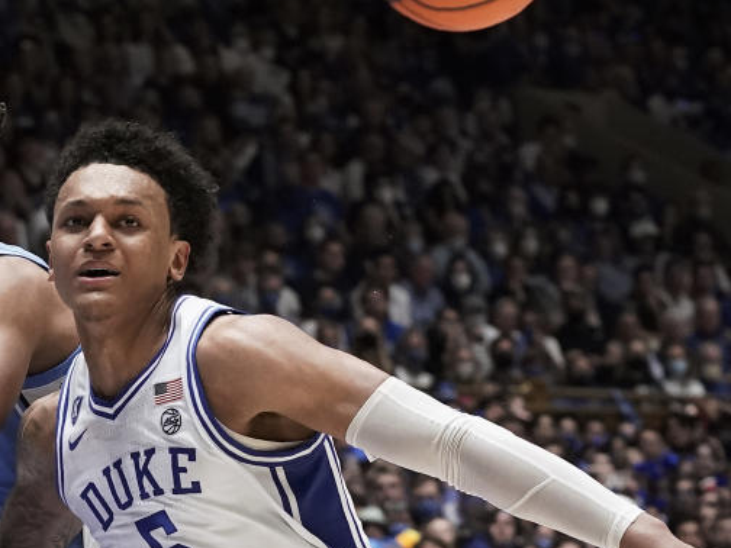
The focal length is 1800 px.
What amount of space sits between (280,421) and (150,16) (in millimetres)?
10286

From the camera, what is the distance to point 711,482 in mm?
10615

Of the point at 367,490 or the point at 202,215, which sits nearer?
the point at 202,215

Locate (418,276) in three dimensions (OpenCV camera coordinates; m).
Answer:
(0.35, 0.01, 11.76)

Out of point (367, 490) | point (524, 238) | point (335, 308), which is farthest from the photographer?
point (524, 238)

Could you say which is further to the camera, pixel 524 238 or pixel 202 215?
pixel 524 238

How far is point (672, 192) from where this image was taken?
54.1 ft

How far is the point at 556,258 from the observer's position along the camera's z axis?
13.2 meters

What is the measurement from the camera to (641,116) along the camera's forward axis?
54.9ft

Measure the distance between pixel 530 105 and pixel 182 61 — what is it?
165 inches

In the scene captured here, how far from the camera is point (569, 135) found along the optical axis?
50.6 ft

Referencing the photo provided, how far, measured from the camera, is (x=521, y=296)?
12399 millimetres

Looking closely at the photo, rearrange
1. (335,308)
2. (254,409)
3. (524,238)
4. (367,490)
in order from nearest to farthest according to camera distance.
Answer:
(254,409)
(367,490)
(335,308)
(524,238)

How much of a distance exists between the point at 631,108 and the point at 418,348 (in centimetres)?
647

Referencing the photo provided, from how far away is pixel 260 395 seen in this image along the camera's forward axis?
114 inches

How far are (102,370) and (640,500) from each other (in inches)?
293

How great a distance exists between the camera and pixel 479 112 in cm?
1486

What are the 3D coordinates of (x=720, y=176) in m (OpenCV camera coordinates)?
(3.23, -0.89, 16.54)

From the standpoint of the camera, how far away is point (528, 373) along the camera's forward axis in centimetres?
1152

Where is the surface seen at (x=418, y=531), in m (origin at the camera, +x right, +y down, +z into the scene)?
(0.26, 1.26, 8.80)

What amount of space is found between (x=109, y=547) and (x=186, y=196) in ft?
2.12

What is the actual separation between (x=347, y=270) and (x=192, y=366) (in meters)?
8.68

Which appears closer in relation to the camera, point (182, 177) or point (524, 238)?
point (182, 177)
